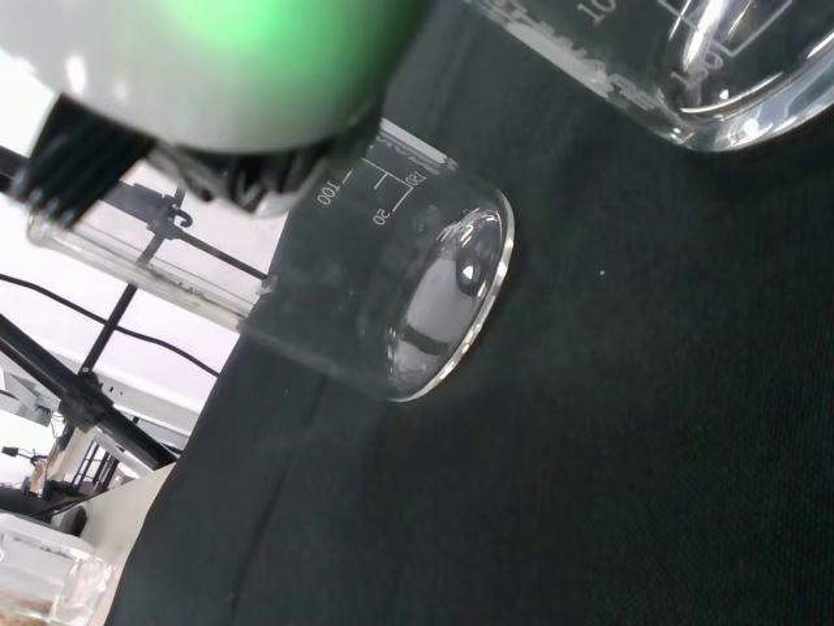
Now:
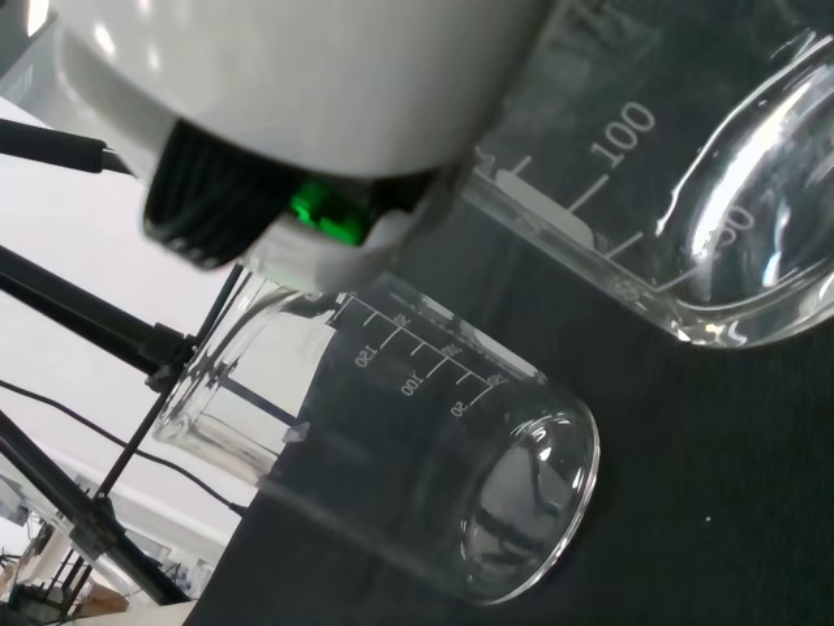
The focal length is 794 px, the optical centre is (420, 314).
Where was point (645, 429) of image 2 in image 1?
[555, 205]
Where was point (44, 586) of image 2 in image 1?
[75, 481]
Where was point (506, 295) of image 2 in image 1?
[445, 113]
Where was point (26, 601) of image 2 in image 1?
[59, 495]
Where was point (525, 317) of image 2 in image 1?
[461, 129]
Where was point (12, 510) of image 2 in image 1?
[34, 412]
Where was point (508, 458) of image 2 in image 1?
[435, 266]
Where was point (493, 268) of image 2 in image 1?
[436, 89]
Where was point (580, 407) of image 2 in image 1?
[497, 196]
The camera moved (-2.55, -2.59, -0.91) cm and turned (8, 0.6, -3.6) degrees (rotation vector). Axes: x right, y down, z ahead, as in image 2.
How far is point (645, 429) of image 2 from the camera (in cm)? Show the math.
Same point in image 1: (555, 205)
Lens distortion: small
Without the rotation = (555, 205) rotated by (-8, -0.6, 3.6) degrees = (548, 325)
Disparity in y = 325 − 429 = -104 px
Pixels from centre = 325 − 314 = 11 px
Depth = (focal length × move down − pixels from centre × move ahead) ÷ disparity = (794 × (-2.59) − 11 × (-0.91)) ÷ (-104) = (-2056.46 − (-10.01)) ÷ (-104) = -2046.45 ÷ (-104) = 19.7 cm
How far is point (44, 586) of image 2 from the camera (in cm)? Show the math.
Same point in image 1: (75, 481)
Lens distortion: small
Without the rotation = (75, 481) rotated by (-8, -0.6, 3.6) degrees = (38, 578)
Disparity in y = 578 − 586 = -8 px, too small to triangulate
Estimated depth ≈ 282.4 cm
